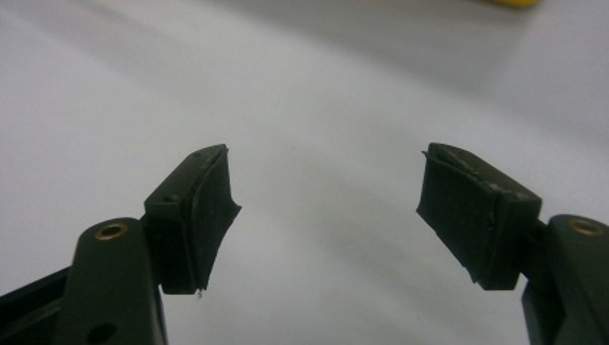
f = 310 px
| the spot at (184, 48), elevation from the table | 0 centimetres |
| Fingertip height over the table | 5 centimetres |
